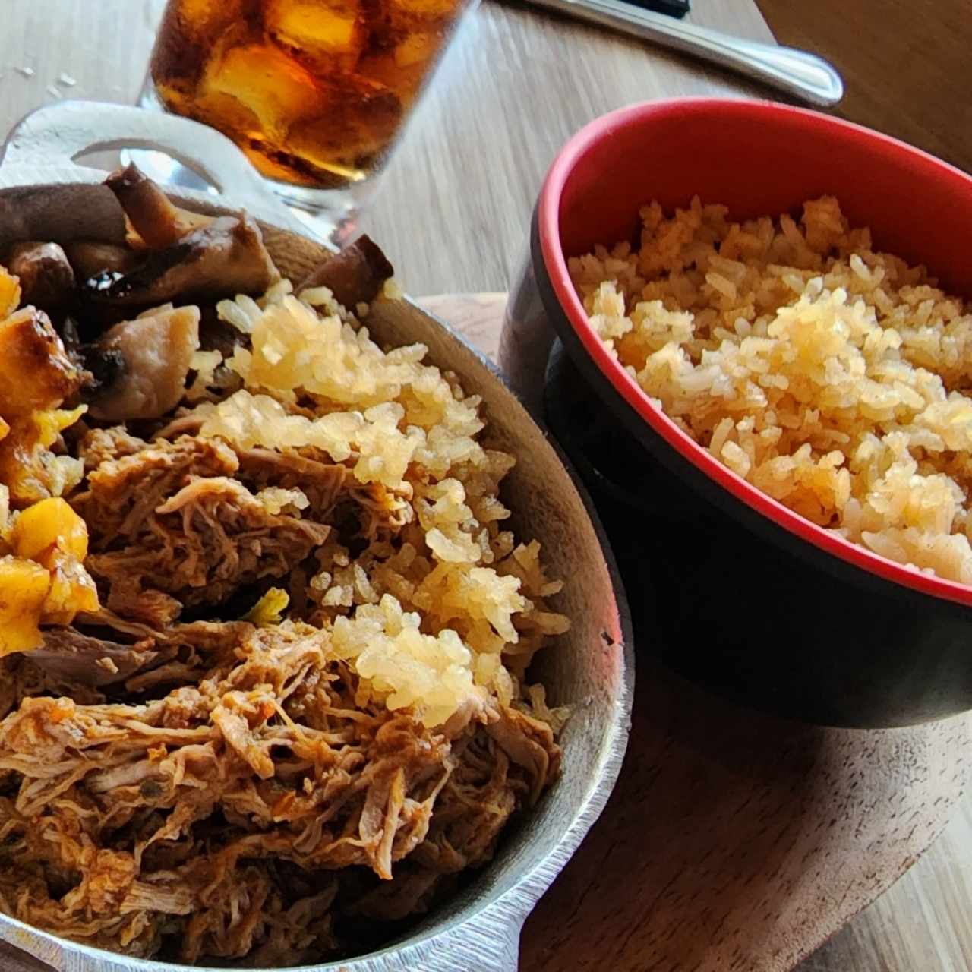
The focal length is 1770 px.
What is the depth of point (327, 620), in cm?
37.1
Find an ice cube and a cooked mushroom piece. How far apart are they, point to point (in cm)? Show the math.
Ice cube: at (263, 83), depth ≈ 47.6 cm
Cooked mushroom piece: at (194, 268), depth ≈ 39.8 cm
Offset in the image plane ≈ 5.9 cm
Depth offset = 47.6 − 39.8 = 7.8 cm
Total distance = √(offset in the image plane² + depth offset²) = √(5.9² + 7.8²) = 9.8 cm
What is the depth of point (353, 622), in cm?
36.6
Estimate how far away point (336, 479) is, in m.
0.38
